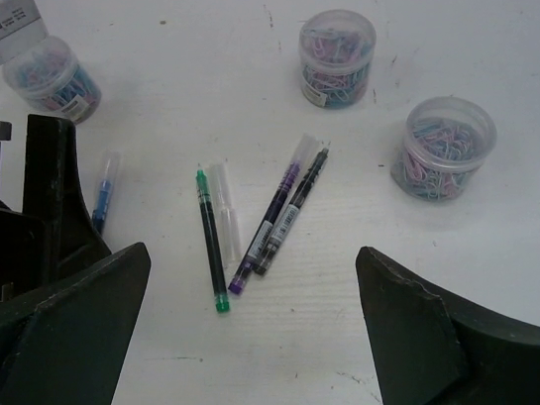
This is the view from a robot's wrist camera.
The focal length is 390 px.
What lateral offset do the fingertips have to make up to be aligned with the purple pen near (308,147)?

Estimate: 3.9 centimeters to the right.

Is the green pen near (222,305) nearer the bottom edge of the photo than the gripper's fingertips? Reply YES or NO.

YES.

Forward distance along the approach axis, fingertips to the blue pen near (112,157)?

17.0 centimeters more.

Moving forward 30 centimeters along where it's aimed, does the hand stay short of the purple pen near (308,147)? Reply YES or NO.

NO.

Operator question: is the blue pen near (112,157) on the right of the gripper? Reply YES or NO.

NO.

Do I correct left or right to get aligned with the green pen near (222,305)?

Hmm, left.

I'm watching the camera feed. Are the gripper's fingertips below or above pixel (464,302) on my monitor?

In the shot, the gripper's fingertips are above pixel (464,302).

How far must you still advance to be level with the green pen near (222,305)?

4.2 centimeters forward.

